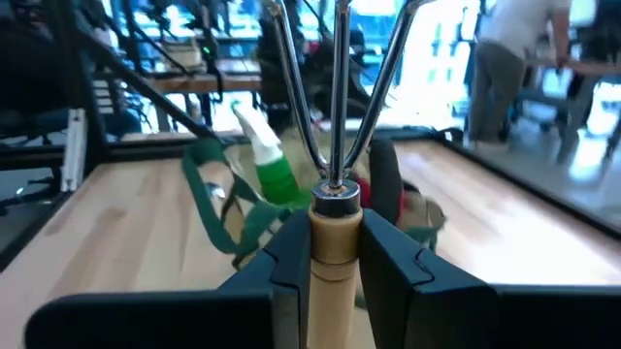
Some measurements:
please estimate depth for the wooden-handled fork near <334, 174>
Around 96 mm.
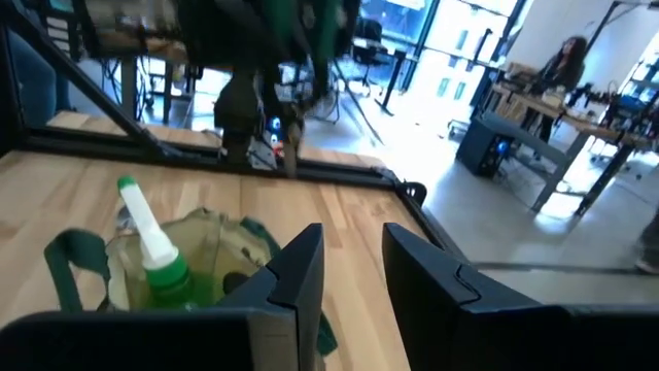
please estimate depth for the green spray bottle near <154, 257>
Around 244 mm.
